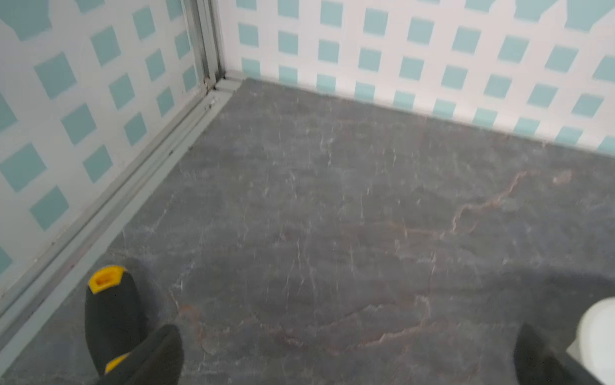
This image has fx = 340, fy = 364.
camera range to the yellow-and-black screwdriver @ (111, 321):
9 in
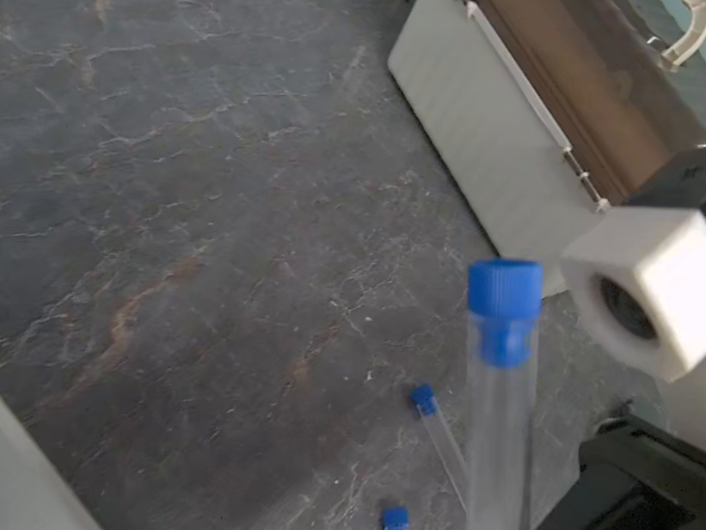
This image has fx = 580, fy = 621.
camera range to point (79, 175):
16 in
